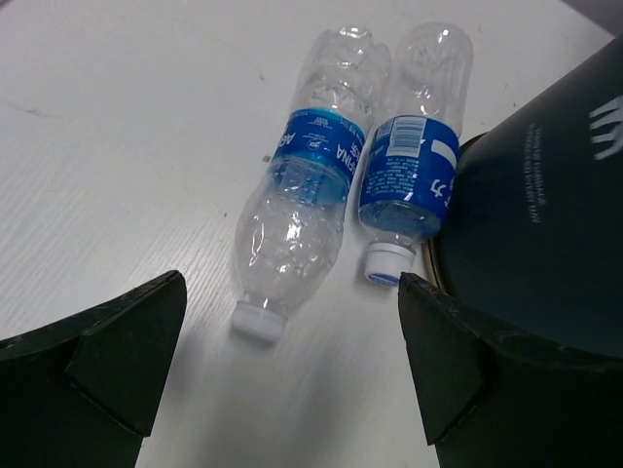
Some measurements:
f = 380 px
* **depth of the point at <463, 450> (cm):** 8.8
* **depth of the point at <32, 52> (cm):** 26.5
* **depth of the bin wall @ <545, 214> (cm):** 20.1
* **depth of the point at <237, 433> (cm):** 23.3
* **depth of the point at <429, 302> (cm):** 11.1
